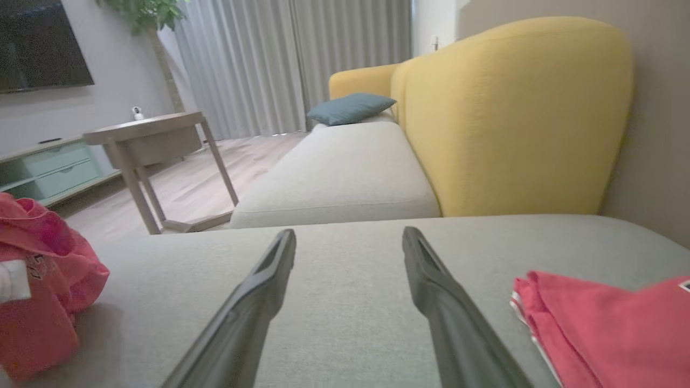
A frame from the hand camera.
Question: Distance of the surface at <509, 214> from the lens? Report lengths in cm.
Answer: Maybe 55.7 centimeters.

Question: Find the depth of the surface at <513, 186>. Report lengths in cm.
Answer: I'd say 53.0 centimeters.

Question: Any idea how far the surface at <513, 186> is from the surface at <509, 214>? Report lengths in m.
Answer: The distance is about 0.063 meters.

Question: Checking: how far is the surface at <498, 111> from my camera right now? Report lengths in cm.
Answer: Roughly 47.7 centimeters from the viewpoint.

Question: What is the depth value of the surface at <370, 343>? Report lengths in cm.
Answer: Roughly 25.6 centimeters from the viewpoint.

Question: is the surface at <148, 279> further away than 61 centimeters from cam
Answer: no

